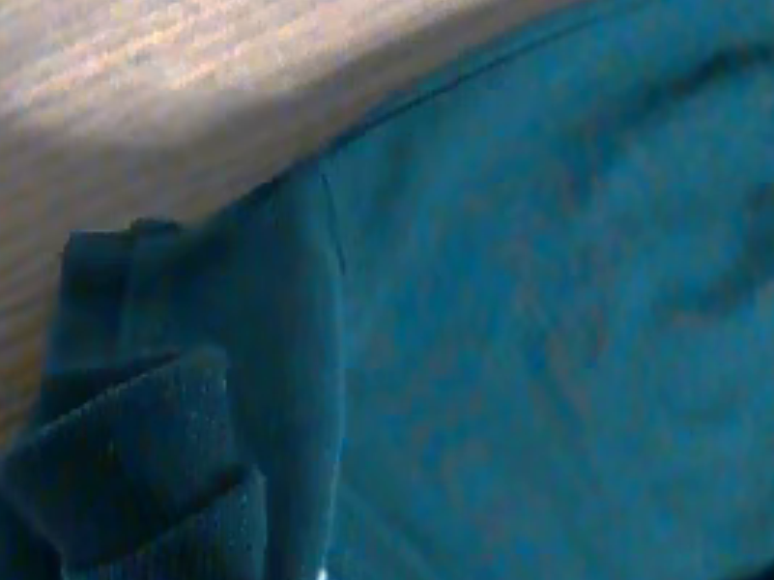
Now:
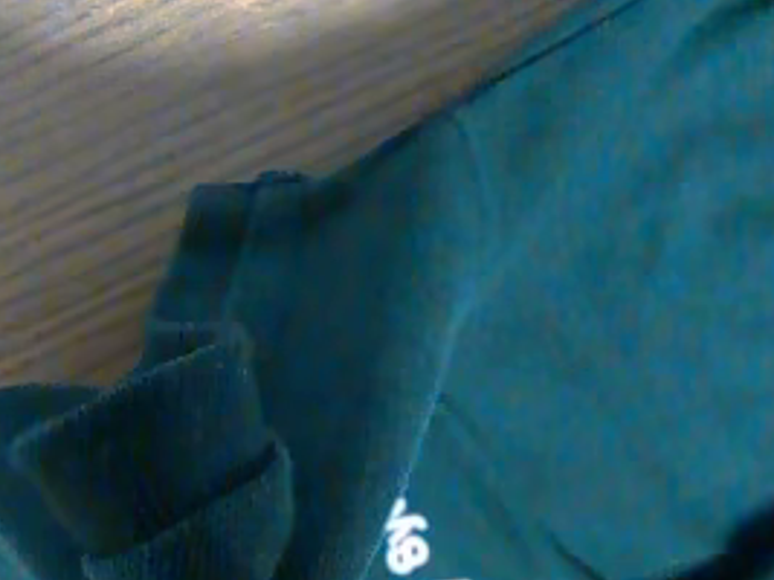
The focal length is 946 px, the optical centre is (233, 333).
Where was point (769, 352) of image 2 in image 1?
[708, 436]
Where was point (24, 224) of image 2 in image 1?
out of view
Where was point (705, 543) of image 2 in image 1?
out of view
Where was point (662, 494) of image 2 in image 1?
out of view
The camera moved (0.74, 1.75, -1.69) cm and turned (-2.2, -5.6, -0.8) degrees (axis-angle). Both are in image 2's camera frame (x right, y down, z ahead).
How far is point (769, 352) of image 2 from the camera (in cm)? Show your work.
Match in image 1: (708, 436)
Lens distortion: small
Without the rotation = (708, 436) rotated by (2.2, 5.6, 0.8) degrees = (827, 412)
Shift in y = 412 − 352 = 60 px
Pixels from centre = 412 − 333 = 79 px
Depth = (focal length × move down − pixels from centre × move ahead) / shift = (946 × 1.75 − 79 × (-1.69)) / 60 = (1655.5 − (-133.51)) / 60 = 1789.01 / 60 = 29.8 cm
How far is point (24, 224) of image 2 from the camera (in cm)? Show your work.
Match in image 1: out of view, so can't triangulate
Depth by eye ≈ 26.3 cm
